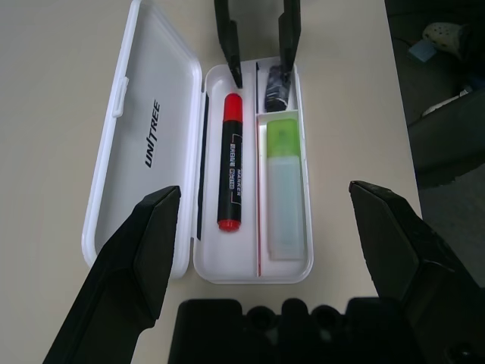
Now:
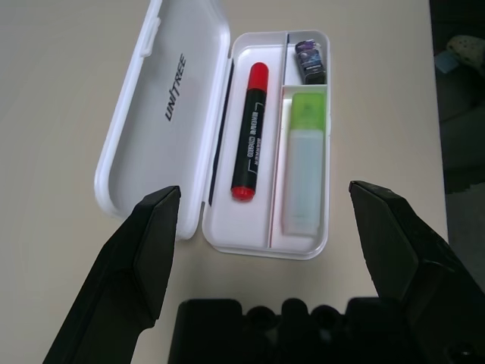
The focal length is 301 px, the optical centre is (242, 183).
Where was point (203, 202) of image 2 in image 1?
[192, 238]
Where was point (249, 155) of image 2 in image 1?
[231, 187]
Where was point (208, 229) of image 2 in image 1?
[199, 263]
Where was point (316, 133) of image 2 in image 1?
[292, 159]
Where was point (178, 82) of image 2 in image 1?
[154, 127]
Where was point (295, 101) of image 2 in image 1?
[270, 129]
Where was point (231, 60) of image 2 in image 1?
[205, 93]
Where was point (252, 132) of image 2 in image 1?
[232, 164]
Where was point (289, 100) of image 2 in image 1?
[264, 127]
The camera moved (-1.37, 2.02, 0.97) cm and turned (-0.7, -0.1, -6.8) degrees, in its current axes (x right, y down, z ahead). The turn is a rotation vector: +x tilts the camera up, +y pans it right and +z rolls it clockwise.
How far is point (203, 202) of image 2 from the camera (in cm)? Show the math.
Same point in image 1: (192, 238)
Lens distortion: small
Corrected for the turn = (192, 238) rotated by (0.7, 0.1, 6.8) degrees = (187, 228)
Disparity in y = 228 - 202 = 26 px
Pixels from centre = 228 - 183 = 45 px
Depth = (focal length * move down - pixels from centre * move ahead) / disparity = (301 * 2.02 - 45 * 0.97) / 26 = (608.02 - 43.65) / 26 = 564.37 / 26 = 21.7 cm
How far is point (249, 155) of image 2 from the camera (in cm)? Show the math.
Same point in image 1: (231, 187)
Lens distortion: small
Corrected for the turn = (231, 187) rotated by (0.7, 0.1, 6.8) degrees = (231, 182)
Disparity in y = 182 - 155 = 27 px
Pixels from centre = 182 - 183 = -1 px
Depth = (focal length * move down - pixels from centre * move ahead) / disparity = (301 * 2.02 - (-1) * 0.97) / 27 = (608.02 - (-0.97)) / 27 = 608.99 / 27 = 22.6 cm
